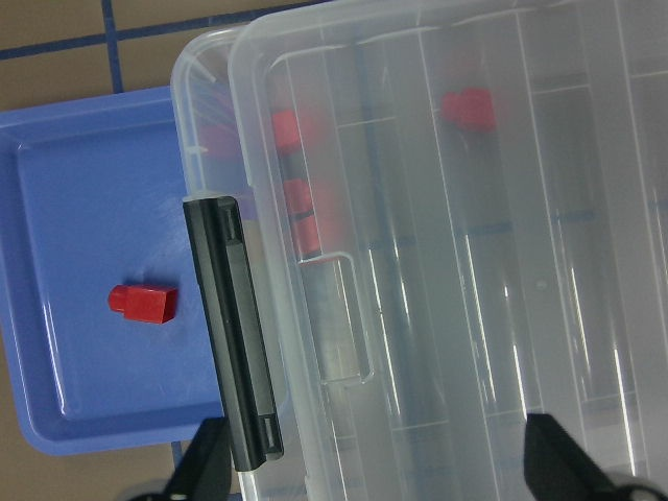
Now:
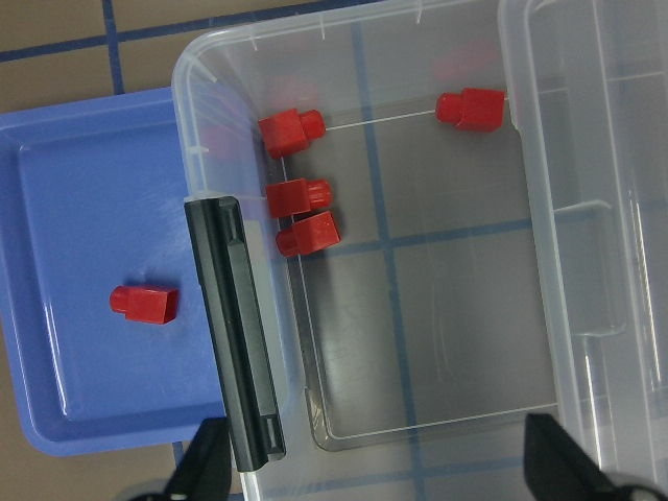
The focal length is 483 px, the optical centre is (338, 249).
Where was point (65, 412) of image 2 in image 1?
[63, 412]
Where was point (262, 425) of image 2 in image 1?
[260, 425]
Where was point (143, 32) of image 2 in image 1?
[142, 31]
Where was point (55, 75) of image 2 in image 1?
[54, 74]
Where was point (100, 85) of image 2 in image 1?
[99, 83]
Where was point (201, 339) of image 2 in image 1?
[200, 339]
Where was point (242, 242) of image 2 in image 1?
[241, 242]
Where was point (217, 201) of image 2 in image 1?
[216, 201]
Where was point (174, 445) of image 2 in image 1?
[173, 445]
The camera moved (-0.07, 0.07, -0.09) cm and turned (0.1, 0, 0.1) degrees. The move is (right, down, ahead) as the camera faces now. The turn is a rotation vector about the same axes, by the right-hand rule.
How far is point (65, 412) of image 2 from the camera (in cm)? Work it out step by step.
Same point in image 1: (63, 412)
Lens distortion: small
Corrected for the turn = (63, 412) rotated by (-0.1, 0, -0.1) degrees = (63, 413)
Shift in x = 63 - 65 = -2 px, too small to triangulate
Depth ≈ 49.3 cm
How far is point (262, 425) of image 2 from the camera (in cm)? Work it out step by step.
Same point in image 1: (260, 425)
Lens distortion: small
Corrected for the turn = (260, 425) rotated by (-0.1, 0, -0.1) degrees = (260, 426)
Shift in x = 260 - 262 = -2 px, too small to triangulate
Depth ≈ 32.2 cm
